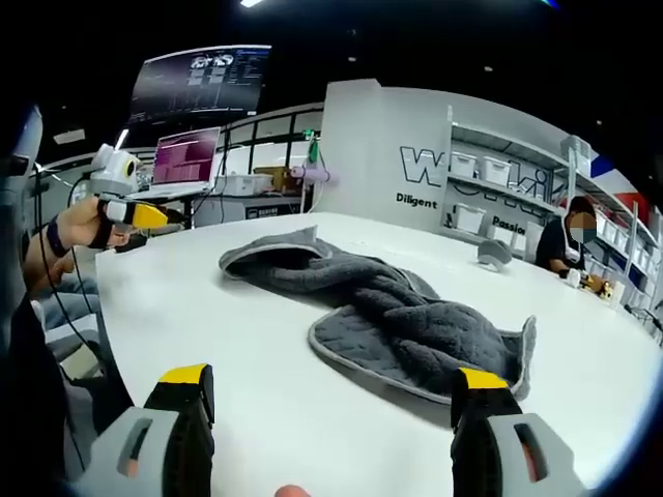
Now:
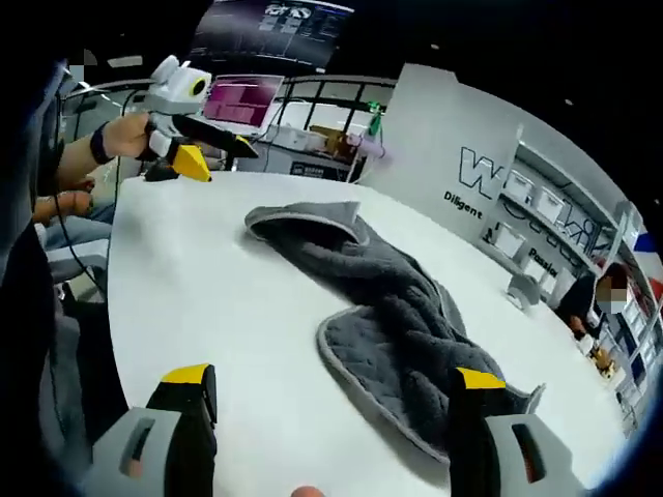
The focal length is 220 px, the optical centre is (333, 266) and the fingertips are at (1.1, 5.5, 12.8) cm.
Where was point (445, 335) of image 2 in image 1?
[418, 303]
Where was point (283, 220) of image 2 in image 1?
[252, 255]
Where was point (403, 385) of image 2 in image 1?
[397, 356]
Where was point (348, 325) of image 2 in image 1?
[333, 324]
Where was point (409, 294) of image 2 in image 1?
[377, 283]
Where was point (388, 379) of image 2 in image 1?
[384, 355]
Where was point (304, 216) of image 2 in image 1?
[269, 247]
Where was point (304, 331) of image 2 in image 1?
[294, 339]
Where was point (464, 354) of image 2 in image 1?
[440, 312]
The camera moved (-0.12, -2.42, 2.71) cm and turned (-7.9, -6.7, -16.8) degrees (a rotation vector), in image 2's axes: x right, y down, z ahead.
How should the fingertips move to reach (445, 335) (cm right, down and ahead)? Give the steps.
Match in image 1: (418, 303)
Lens distortion: too large to triangulate
Estimated depth: about 16.2 cm
Right of the camera: about 9.5 cm
Down from the camera: about 5.9 cm
From the fingertips = (right, down, depth) - fingertips = (9.5, 5.9, 16.2) - (1.1, 5.5, 12.8) = (8.4, 0.4, 3.4) cm
Would the fingertips close on that exact spot? no
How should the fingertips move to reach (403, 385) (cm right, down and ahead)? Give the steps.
Match in image 1: (397, 356)
Lens distortion: too large to triangulate
Estimated depth: about 15.1 cm
Right of the camera: about 5.6 cm
Down from the camera: about 9.6 cm
From the fingertips = (right, down, depth) - fingertips = (5.6, 9.6, 15.1) - (1.1, 5.5, 12.8) = (4.5, 4.1, 2.3) cm
Would the fingertips close on that exact spot? no
